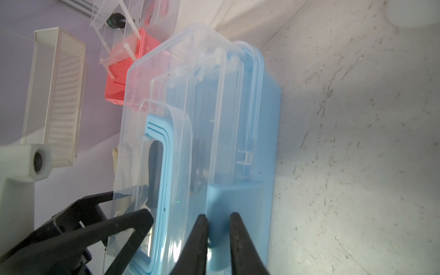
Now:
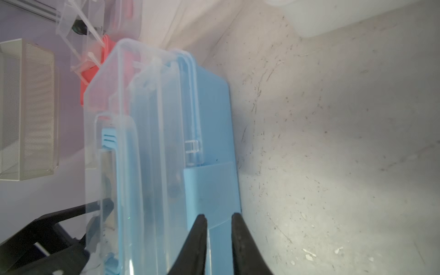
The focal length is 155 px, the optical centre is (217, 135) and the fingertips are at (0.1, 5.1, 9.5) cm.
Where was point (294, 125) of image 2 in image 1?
[383, 132]
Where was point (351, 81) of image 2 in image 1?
out of view
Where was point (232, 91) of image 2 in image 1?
[289, 90]
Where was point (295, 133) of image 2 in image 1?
[384, 142]
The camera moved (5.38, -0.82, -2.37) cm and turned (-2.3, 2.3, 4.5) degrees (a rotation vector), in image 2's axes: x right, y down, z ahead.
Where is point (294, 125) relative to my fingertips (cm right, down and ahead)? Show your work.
Same point in image 1: (383, 132)
Lens distortion: small
Corrected for the turn = (383, 132) rotated by (2.3, -2.3, -4.5) degrees = (370, 114)
Disparity in x = 370 - 294 = 76 px
Pixels from centre = 370 - 217 = 153 px
Depth = (focal length · move right - pixels from centre · move ahead) / disparity = (155 · 5.38 - 153 · (-2.37)) / 76 = (833.9 - (-362.61)) / 76 = 1196.51 / 76 = 15.7 cm
Right of the camera = (x - centre x) · depth / focal length = (294 - 217) · 15.7 / 155 = 7.8 cm
Down from the camera = (y - centre y) · depth / focal length = (125 - 135) · 15.7 / 155 = -1.0 cm
Offset = (right, down, depth) - fingertips = (7.8, -1.0, 15.7) - (0.1, 5.1, 9.5) = (7.7, -6.1, 6.2) cm
Would closing now pinch that exact spot? no
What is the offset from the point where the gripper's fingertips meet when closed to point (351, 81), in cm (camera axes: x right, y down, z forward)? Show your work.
Same point in image 1: out of view, so can't triangulate
Depth by eye ≈ 13.0 cm
Right of the camera ≈ 11.3 cm
Down from the camera ≈ -4.2 cm
Offset = (right, down, depth) - fingertips = (11.3, -4.2, 13.0) - (0.1, 5.1, 9.5) = (11.2, -9.3, 3.5) cm
Would closing now pinch that exact spot? no
